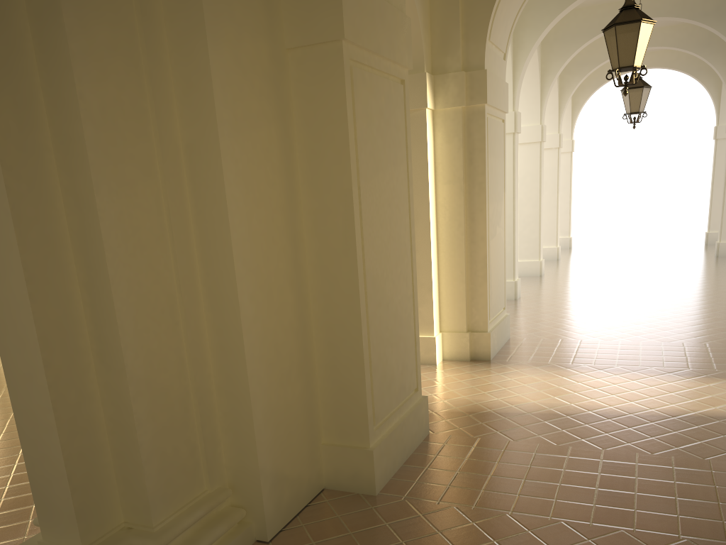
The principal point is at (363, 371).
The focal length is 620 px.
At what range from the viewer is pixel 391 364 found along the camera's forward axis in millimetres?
5658

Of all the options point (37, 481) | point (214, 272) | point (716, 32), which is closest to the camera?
point (37, 481)

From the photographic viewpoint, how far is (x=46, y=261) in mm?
3523

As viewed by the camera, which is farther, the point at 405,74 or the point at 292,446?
the point at 405,74

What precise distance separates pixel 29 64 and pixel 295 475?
3275mm

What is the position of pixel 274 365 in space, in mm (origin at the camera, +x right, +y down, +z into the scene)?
(-666, -44, 4683)

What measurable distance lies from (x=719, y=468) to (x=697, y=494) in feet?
2.05

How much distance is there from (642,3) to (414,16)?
1014cm

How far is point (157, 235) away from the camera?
3962mm

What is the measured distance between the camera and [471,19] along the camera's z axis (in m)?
8.16

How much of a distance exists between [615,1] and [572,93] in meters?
4.47

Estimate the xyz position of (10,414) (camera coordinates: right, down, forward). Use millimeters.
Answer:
(-4723, 568, 8313)

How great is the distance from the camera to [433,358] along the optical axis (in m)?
9.22

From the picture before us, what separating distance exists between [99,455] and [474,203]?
654 centimetres

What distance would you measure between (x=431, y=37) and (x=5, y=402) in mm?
7803

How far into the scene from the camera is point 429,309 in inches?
358

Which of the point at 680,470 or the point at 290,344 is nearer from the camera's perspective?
the point at 290,344

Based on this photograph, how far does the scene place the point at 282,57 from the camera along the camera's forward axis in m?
4.57

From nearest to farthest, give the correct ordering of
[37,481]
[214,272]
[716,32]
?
1. [37,481]
2. [214,272]
3. [716,32]

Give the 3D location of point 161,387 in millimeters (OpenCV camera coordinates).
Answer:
(-1320, 101, 4063)

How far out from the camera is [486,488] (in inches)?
211

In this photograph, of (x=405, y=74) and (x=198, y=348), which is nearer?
(x=198, y=348)

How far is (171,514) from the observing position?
4211mm
